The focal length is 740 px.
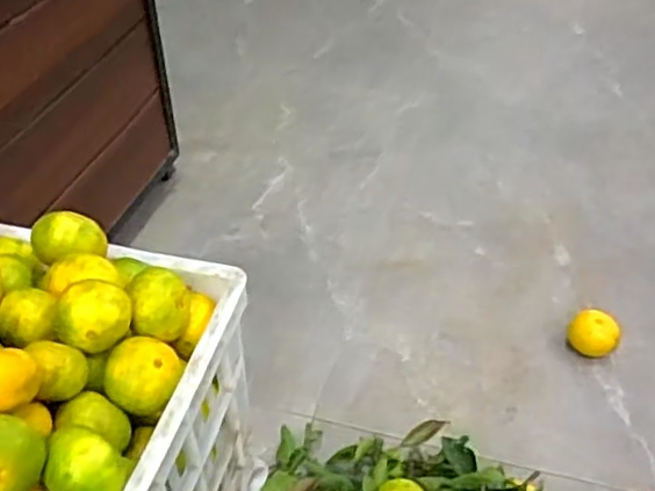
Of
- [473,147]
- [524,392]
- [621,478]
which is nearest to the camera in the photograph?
[621,478]

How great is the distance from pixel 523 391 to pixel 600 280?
23.4 cm

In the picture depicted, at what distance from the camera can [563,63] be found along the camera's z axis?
146.0 centimetres

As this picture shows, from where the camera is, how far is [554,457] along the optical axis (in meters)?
0.846

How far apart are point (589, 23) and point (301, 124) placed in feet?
2.298

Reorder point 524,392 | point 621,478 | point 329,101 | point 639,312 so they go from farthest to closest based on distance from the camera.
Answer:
1. point 329,101
2. point 639,312
3. point 524,392
4. point 621,478

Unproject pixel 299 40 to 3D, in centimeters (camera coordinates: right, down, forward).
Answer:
(-6.2, -43.9, 159.5)

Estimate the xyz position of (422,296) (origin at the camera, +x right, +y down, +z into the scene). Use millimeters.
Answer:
(131, 71, 1040)

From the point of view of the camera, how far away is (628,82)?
140.3 centimetres

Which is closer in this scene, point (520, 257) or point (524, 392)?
point (524, 392)

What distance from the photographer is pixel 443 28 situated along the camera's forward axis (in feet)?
5.378

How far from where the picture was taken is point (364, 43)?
162.4 centimetres

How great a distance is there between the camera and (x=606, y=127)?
130.9 cm

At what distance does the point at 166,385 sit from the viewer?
54.5 cm

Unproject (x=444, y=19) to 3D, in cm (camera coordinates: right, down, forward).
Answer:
(25.5, -49.8, 165.5)

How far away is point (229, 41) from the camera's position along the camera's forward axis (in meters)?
1.599

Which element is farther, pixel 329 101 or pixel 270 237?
pixel 329 101

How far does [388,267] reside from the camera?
1086 mm

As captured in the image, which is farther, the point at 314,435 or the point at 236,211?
the point at 236,211

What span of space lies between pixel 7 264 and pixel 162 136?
1.950 ft

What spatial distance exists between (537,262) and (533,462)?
0.328 m

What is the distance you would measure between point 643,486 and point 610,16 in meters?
1.133

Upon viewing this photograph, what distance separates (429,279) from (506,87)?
54.8 cm
